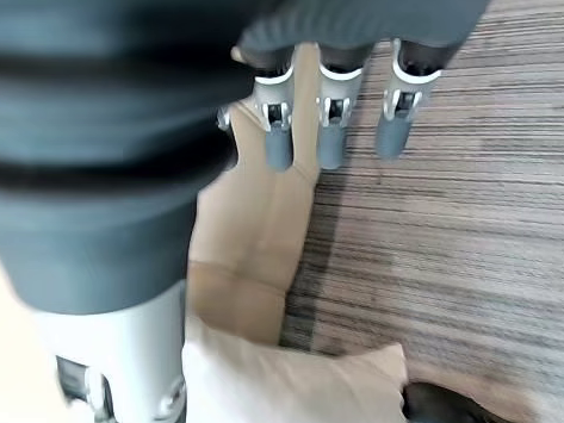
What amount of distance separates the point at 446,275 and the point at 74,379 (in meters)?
0.626

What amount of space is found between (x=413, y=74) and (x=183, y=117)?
106mm

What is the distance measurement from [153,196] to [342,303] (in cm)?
63.6

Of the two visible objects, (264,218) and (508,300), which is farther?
(508,300)

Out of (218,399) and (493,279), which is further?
(493,279)

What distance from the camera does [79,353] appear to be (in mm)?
77

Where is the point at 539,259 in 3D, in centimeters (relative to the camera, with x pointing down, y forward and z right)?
(7.3, 58.8, 38.2)

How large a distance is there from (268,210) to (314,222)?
0.233m

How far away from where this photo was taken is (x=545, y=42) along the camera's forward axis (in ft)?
2.240

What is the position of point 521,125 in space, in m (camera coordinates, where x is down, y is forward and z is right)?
(-0.137, 0.656, 0.387)

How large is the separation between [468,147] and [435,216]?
13.1 centimetres

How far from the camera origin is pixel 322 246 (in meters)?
0.707

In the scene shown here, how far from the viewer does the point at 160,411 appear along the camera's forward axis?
89mm

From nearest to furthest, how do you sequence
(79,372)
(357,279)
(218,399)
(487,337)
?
1. (79,372)
2. (218,399)
3. (487,337)
4. (357,279)

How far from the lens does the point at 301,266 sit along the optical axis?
0.709 meters

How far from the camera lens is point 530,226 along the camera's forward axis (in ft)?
1.986

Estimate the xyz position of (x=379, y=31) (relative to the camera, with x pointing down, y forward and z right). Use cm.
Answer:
(-3.9, 8.7, 2.1)

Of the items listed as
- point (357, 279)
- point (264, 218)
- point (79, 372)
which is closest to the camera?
point (79, 372)

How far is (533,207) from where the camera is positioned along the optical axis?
61.2cm

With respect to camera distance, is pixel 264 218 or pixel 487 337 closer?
pixel 264 218

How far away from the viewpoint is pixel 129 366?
0.080 metres

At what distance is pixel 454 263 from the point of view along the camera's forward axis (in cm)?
62.3

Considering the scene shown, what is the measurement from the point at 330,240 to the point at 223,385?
0.431 meters
